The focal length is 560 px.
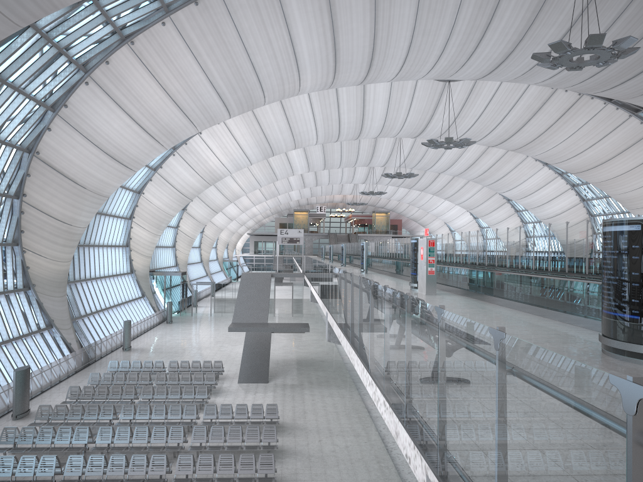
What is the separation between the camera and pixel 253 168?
2469 inches

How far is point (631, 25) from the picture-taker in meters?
27.3

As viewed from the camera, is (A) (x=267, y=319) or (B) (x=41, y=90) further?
(A) (x=267, y=319)

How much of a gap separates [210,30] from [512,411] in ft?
82.5

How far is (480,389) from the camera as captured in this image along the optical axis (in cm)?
271

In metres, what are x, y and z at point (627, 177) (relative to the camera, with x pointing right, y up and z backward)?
(26.80, 5.58, -48.75)

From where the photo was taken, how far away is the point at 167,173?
145 ft

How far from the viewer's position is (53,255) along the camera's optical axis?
29028 millimetres

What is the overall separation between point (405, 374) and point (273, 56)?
25.1 metres

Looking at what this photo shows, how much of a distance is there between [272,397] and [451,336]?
21.8 metres

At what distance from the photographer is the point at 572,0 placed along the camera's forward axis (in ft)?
85.6

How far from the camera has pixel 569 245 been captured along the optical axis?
1425 cm

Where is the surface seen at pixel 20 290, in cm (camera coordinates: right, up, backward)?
(-1467, -240, -2713)

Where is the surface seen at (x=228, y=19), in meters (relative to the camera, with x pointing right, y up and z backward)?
(-4.07, 9.75, -24.47)

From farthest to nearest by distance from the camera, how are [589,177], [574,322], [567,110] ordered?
[589,177]
[567,110]
[574,322]

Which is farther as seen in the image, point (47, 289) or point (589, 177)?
point (589, 177)

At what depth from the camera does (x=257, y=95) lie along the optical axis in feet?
99.1

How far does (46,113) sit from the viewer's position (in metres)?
24.7

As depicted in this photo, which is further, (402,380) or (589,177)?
(589,177)

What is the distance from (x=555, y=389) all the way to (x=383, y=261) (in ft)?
102

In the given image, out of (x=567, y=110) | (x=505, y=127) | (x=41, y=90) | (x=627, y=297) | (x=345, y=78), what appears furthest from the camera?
(x=505, y=127)

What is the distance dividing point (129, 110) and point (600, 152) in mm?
38984

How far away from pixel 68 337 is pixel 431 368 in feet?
98.9
